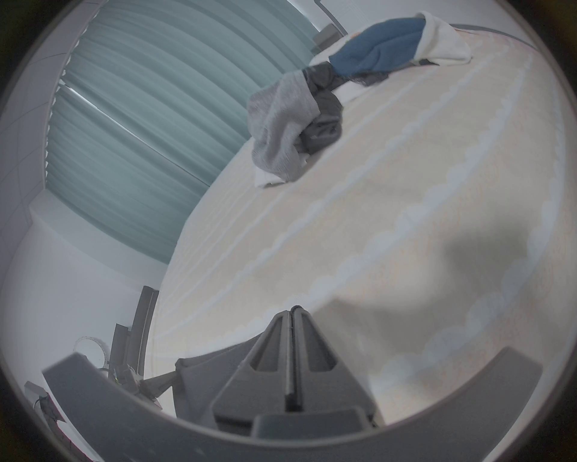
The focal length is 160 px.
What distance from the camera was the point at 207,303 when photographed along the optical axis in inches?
9.71

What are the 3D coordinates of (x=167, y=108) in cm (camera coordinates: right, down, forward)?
(-99.6, -101.5, 86.0)

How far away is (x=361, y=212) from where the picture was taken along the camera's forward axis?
12.6 cm

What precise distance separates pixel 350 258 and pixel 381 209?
0.05 m

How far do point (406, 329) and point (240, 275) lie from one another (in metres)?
0.20

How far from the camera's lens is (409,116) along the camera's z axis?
4.99 inches

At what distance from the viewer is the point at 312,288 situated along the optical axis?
125 mm

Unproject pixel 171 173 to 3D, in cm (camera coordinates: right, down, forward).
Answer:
(-114.6, -56.9, 124.7)

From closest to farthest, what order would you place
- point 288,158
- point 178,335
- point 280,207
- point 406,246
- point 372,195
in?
1. point 406,246
2. point 372,195
3. point 288,158
4. point 280,207
5. point 178,335

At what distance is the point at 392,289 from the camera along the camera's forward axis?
0.08 metres

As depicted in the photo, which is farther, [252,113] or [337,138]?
[252,113]

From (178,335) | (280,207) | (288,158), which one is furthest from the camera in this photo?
(178,335)

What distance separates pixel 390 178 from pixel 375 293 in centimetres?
9.8

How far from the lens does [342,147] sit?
0.19 m

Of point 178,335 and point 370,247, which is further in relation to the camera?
point 178,335

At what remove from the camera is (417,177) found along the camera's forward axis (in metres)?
0.10

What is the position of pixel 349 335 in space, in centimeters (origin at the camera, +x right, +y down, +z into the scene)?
(4.1, 6.9, 8.8)

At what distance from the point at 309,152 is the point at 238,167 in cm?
49.8

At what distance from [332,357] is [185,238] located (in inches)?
38.30

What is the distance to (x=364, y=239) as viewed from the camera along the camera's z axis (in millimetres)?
114

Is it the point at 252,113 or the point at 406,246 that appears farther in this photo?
the point at 252,113

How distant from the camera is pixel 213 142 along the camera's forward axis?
3.821 feet

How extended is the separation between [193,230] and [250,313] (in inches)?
28.12
